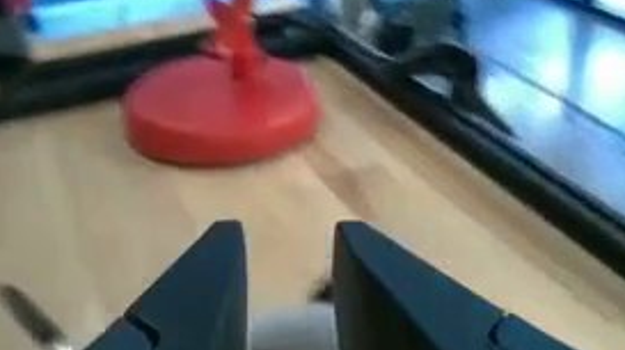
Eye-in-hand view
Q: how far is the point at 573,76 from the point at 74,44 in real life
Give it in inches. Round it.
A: 88 inches
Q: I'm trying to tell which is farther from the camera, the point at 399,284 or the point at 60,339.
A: The point at 60,339
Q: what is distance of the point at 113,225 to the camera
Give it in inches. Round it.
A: 18 inches
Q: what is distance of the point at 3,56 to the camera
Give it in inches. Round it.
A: 10 inches
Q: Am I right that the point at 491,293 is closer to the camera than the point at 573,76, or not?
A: Yes
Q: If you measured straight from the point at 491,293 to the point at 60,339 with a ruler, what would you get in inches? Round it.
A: 9 inches
